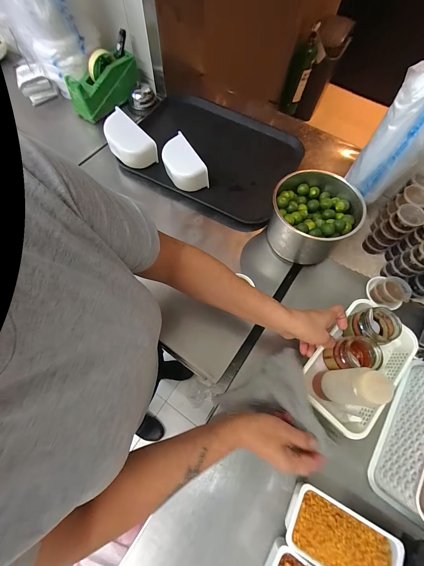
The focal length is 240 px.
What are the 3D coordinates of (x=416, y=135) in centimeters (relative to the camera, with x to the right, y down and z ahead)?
(33.6, -24.3, 39.3)

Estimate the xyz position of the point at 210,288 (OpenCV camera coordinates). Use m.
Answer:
(-0.003, 0.008, 0.384)

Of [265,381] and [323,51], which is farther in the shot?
[323,51]

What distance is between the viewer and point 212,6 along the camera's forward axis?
1.924ft

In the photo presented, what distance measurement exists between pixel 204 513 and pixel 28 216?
47.4 cm

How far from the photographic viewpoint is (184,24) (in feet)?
2.286

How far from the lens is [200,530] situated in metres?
0.368

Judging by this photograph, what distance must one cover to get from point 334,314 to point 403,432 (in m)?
0.223

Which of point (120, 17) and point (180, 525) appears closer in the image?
point (180, 525)

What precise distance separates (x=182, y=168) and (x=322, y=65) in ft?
7.069

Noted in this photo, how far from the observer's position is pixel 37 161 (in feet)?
0.592

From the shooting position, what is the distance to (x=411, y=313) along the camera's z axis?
1.761ft

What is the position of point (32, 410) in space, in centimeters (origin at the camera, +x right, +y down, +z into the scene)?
(-13.3, 9.4, 17.7)

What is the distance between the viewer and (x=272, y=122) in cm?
76.4

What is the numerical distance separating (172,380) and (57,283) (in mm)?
1173

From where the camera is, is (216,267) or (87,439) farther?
(216,267)

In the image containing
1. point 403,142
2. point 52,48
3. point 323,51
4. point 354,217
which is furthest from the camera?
point 323,51

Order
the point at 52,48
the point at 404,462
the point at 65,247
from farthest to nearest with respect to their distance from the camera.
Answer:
the point at 52,48 > the point at 404,462 > the point at 65,247

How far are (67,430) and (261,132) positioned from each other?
32.90 inches

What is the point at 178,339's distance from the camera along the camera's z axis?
0.492 m

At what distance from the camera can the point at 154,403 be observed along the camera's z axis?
1.217m

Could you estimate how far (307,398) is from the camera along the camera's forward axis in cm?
38.6

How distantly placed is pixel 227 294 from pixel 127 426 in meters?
0.219
